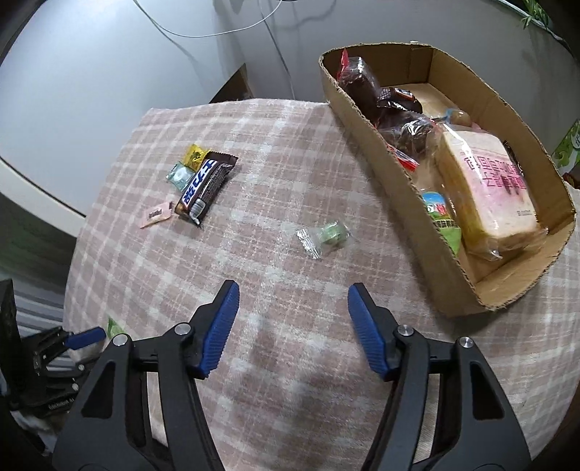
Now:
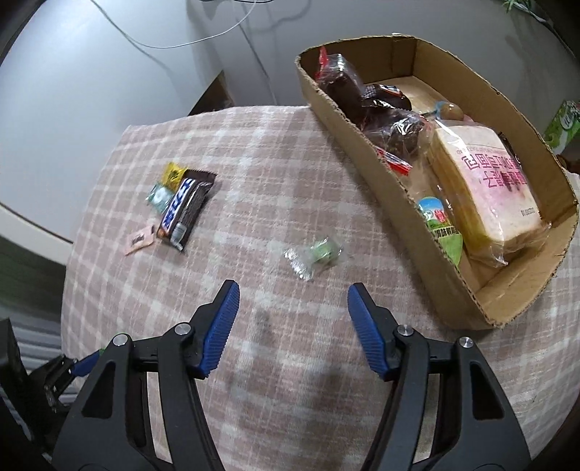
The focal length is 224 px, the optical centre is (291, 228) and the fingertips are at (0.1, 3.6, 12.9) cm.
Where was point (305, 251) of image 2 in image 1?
[316, 233]
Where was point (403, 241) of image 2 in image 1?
[407, 231]
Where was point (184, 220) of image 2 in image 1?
[204, 196]
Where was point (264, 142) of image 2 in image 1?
[284, 132]
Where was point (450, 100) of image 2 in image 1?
[460, 108]
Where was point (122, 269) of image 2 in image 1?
[136, 241]
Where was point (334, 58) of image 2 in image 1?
[354, 60]
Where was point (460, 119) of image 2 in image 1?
[468, 126]
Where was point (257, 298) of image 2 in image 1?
[267, 273]
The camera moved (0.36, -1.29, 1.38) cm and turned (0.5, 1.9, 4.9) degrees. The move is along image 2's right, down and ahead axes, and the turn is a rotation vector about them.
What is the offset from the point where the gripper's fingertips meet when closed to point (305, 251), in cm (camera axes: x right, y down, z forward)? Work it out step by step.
Match in image 1: (316, 233)
Lens distortion: small
Without the rotation = (316, 233) rotated by (-0.5, -1.9, -4.9) degrees = (309, 233)
Parallax in y = 233 − 251 = -18 px
Pixels from centre = 233 − 228 = 5 px
Depth = (focal length × move down − pixels from centre × move ahead) ÷ parallax = (224 × (-1.29) − 5 × 1.38) ÷ (-18) = (-288.96 − 6.9) ÷ (-18) = -295.86 ÷ (-18) = 16.4 cm
Right of the camera = (x − centre x) × depth ÷ focal length = (305 − 291) × 16.4 ÷ 224 = 1.0 cm
Down from the camera = (y − centre y) × depth ÷ focal length = (251 − 228) × 16.4 ÷ 224 = 1.7 cm
Offset = (right, down, depth) − fingertips = (1.0, 1.7, 16.4) − (0.1, 3.6, 12.9) = (0.9, -1.9, 3.5) cm
Would the fingertips close on that exact spot? no
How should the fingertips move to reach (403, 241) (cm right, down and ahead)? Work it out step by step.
Match in image 1: (407, 231)
Lens distortion: too large to triangulate
Estimated depth ≈ 14.2 cm
Right of the camera ≈ 7.8 cm
Down from the camera ≈ 0.9 cm
Offset = (right, down, depth) − fingertips = (7.8, 0.9, 14.2) − (0.1, 3.6, 12.9) = (7.7, -2.7, 1.3) cm
Would the fingertips close on that exact spot? no
